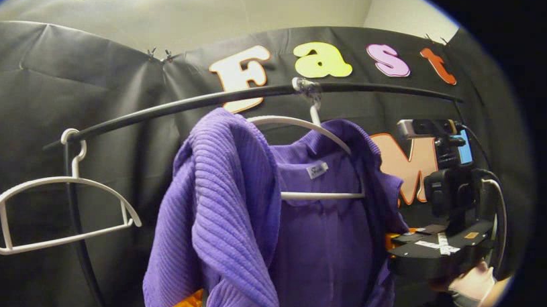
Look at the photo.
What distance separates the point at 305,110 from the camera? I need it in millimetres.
754 millimetres

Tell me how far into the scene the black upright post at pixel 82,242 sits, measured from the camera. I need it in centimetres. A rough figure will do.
19 centimetres

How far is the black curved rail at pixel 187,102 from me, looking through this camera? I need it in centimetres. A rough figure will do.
26 centimetres

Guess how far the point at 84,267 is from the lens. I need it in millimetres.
176 millimetres

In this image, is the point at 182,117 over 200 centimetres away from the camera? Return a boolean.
False

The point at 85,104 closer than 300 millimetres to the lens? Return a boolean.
False

